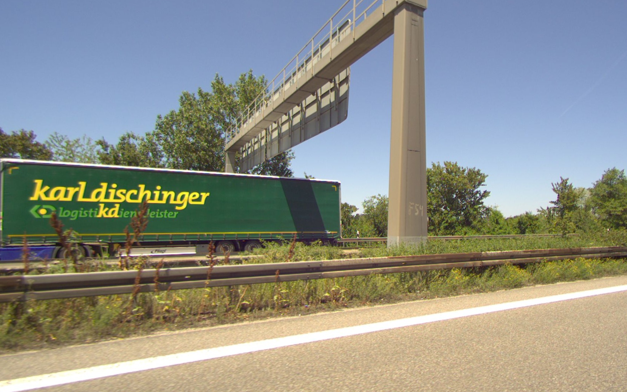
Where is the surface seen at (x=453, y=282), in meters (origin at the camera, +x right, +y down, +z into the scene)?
(2.96, 1.75, 7.64)

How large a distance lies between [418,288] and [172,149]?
74.6ft

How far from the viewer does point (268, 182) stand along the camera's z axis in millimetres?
19713

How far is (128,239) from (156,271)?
57cm

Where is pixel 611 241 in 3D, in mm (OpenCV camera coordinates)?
(8912, 1298, 10603)

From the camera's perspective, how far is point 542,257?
9.12 metres

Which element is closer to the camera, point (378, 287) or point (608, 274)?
point (378, 287)

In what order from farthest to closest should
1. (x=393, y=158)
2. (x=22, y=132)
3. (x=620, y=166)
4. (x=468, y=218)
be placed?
(x=620, y=166) → (x=468, y=218) → (x=22, y=132) → (x=393, y=158)

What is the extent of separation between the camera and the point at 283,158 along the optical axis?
32.4 metres

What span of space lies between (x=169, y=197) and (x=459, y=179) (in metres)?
31.1

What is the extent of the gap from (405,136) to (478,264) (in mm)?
3434

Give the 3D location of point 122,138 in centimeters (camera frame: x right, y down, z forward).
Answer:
(-1353, -388, 2741)

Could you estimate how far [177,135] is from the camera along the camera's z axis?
83.2 feet

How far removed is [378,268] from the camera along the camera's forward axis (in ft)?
22.5

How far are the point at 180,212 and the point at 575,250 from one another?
1552 cm

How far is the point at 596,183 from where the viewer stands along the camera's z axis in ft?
181

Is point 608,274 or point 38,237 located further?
point 38,237

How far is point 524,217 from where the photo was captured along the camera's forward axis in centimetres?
4527

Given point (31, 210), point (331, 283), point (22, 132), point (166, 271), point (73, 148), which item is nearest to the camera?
point (166, 271)

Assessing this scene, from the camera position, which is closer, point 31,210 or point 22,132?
point 31,210

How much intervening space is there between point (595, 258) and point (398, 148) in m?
6.83

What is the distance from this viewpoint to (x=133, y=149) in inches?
1039

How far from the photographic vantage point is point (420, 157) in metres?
9.05
